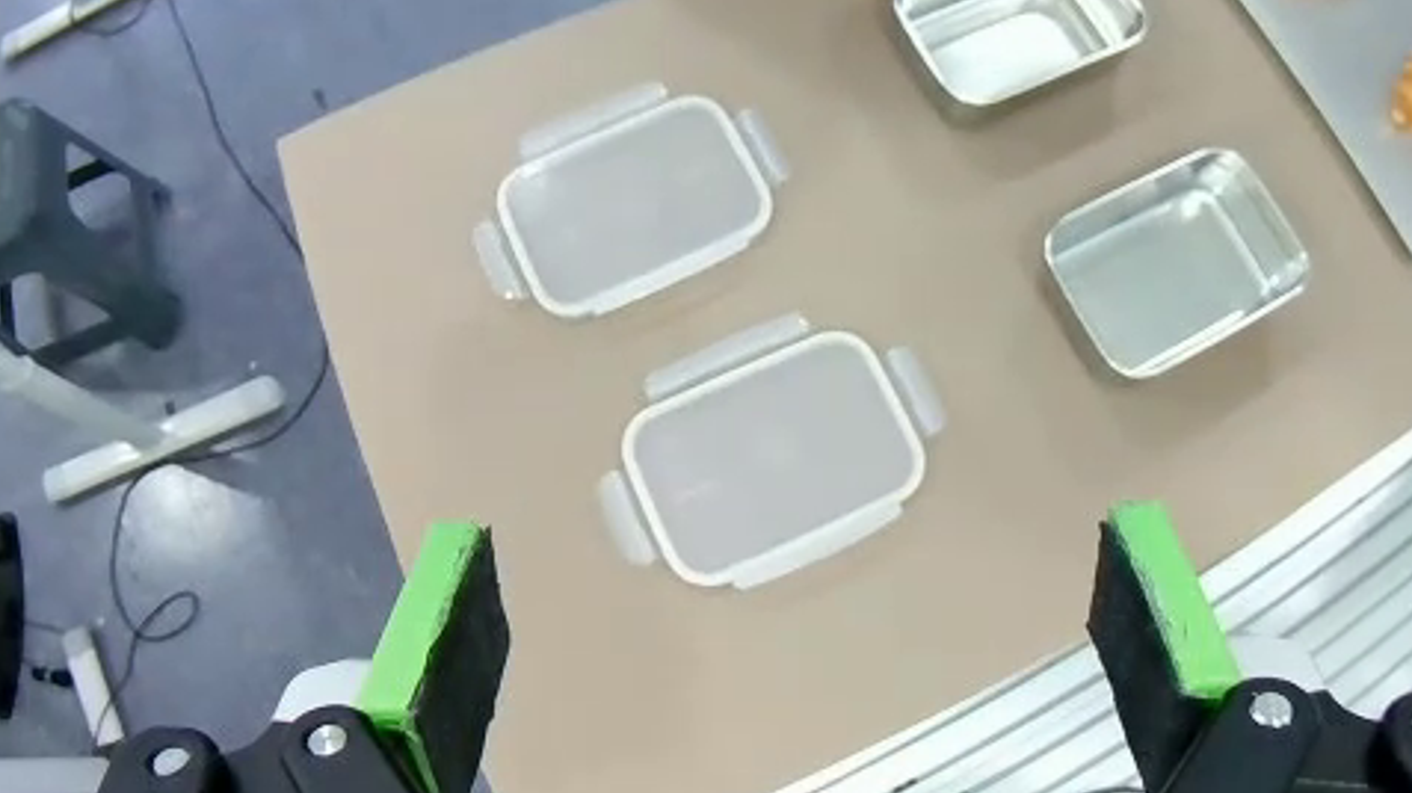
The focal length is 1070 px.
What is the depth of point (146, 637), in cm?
146.3
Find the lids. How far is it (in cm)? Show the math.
Pixel: (629, 199)
Opposite edges: (506, 251), (754, 145)
Apparent size = sqrt((754 - 506)^2 + (251 - 145)^2) = 270 px
Physical size: about 19.9 cm
Depth = focal length * physical size / apparent size = 1070 * 19.9 / 270 = 78.9 cm
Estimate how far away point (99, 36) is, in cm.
188.6
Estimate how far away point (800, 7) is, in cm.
85.8
